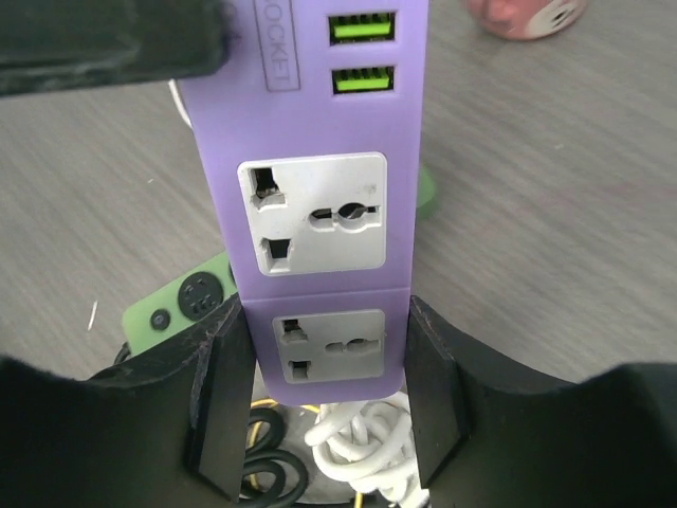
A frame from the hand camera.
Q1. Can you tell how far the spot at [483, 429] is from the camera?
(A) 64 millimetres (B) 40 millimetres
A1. (A) 64 millimetres

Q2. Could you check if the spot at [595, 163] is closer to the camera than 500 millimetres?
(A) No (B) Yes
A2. (B) Yes

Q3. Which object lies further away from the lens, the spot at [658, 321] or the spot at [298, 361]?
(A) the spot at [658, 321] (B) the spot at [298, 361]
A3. (A) the spot at [658, 321]

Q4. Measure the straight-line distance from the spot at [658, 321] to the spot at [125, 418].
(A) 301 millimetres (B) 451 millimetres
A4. (A) 301 millimetres

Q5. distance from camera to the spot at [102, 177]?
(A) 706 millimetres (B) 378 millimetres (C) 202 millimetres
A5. (B) 378 millimetres

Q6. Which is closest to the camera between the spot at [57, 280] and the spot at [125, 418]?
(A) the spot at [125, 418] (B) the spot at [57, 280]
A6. (A) the spot at [125, 418]

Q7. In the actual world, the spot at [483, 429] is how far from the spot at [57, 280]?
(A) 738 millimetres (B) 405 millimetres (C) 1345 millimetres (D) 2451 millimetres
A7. (B) 405 millimetres

